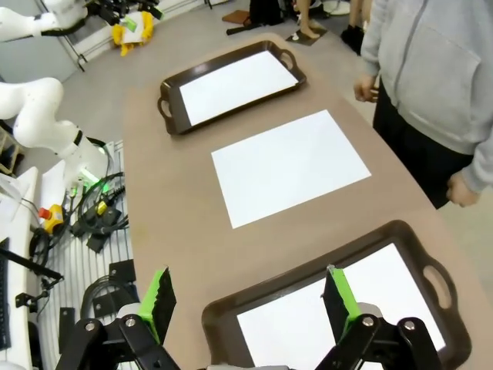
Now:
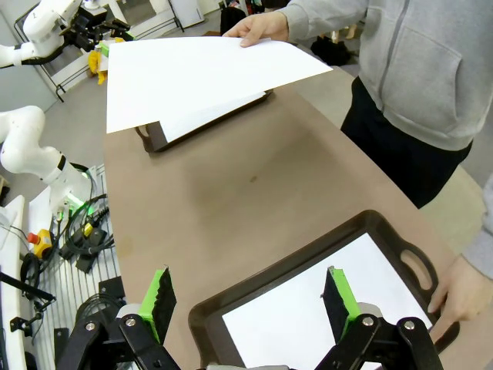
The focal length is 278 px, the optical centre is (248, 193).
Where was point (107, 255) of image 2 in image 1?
[120, 236]
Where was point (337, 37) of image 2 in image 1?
[368, 26]
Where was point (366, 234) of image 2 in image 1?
[392, 245]
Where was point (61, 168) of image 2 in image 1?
[77, 143]
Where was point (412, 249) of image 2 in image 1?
[436, 265]
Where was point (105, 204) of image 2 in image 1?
[122, 183]
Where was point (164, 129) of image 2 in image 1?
[188, 111]
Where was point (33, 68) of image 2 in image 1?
[54, 37]
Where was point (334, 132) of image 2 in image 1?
[366, 131]
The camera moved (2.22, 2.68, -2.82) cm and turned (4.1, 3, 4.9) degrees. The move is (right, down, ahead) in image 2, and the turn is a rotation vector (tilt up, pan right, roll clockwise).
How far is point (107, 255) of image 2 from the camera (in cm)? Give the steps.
In image 1: (120, 236)
Lens distortion: too large to triangulate
Depth ≈ 75.5 cm
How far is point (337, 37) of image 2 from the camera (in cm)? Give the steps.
In image 1: (368, 26)
Lens distortion: too large to triangulate
Depth ≈ 222.8 cm
